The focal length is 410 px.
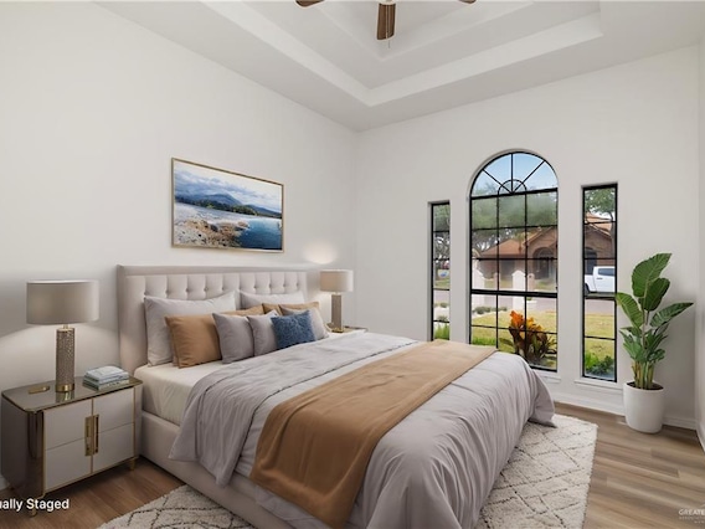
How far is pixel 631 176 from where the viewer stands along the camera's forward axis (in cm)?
363

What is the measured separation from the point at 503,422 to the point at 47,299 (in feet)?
8.77

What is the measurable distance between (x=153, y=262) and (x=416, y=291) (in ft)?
9.64

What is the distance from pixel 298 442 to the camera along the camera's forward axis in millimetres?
1857

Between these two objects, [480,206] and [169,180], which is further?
[480,206]

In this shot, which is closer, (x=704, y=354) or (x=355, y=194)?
(x=704, y=354)

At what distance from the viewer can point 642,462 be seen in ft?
9.02

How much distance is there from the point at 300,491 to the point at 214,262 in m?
2.41

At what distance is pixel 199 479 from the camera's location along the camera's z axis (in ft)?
7.54

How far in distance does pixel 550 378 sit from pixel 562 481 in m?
1.74

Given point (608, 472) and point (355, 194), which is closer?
point (608, 472)

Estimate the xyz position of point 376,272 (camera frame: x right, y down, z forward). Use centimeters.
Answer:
(31, 10, 529)

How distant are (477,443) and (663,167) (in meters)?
3.07

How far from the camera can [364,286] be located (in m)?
5.41

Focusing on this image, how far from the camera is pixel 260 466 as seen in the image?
6.30 feet

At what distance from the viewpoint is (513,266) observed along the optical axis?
438 centimetres

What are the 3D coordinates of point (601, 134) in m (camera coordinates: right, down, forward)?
(2.31, -1.20, 3.77)

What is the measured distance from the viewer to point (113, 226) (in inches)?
118

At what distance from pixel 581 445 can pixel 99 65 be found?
174 inches

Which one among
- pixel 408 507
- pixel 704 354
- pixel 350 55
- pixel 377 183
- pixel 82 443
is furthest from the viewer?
pixel 377 183

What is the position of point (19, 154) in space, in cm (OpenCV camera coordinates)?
(-206, -68, 251)

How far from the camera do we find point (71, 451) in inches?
90.3

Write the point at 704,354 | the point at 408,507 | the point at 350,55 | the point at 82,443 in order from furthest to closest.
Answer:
the point at 350,55 > the point at 704,354 > the point at 82,443 > the point at 408,507
